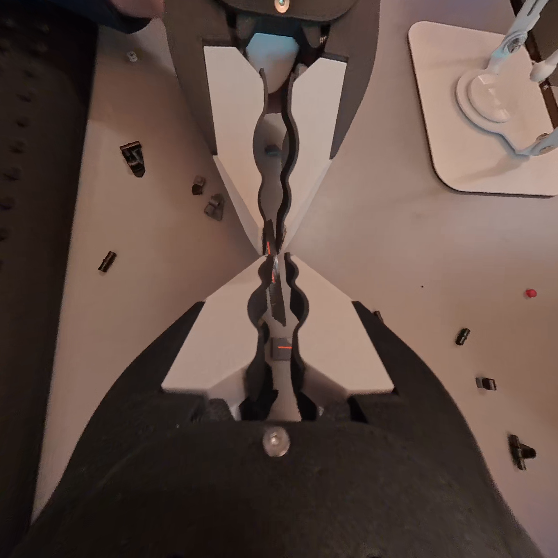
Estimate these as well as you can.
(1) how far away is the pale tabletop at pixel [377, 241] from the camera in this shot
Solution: Approximately 21.6 cm
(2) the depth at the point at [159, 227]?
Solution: Approximately 18.8 cm
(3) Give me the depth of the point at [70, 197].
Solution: Approximately 17.8 cm
